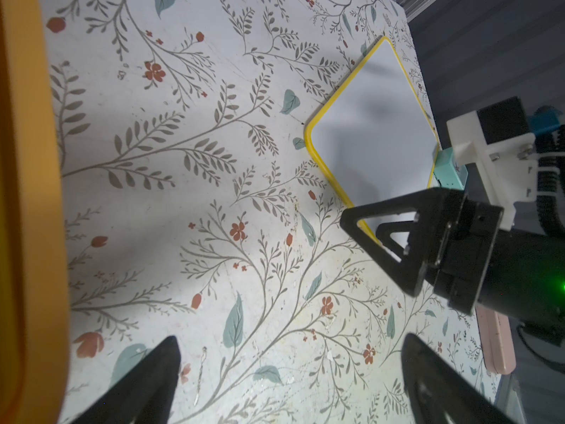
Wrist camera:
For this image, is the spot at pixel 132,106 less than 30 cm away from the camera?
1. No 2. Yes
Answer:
2
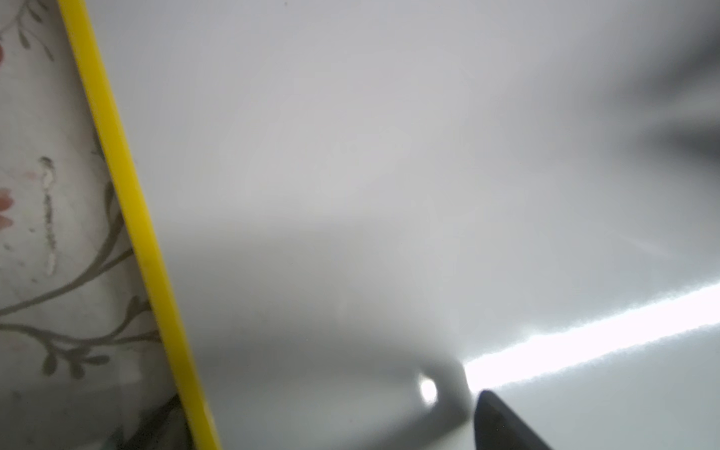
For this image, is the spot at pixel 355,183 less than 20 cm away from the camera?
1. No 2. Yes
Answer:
2
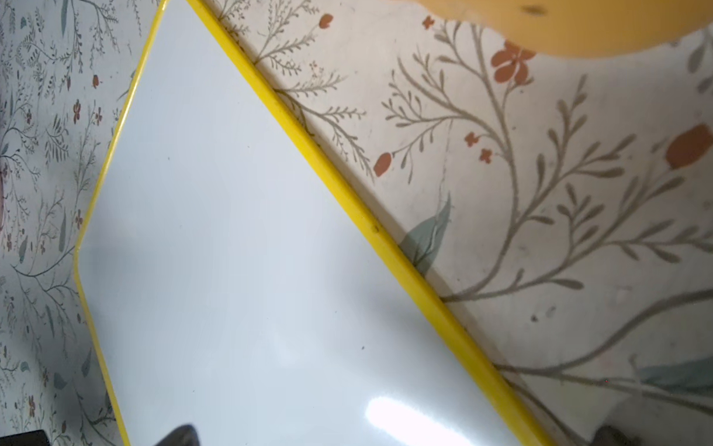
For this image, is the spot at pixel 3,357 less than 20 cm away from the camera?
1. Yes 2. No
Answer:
2
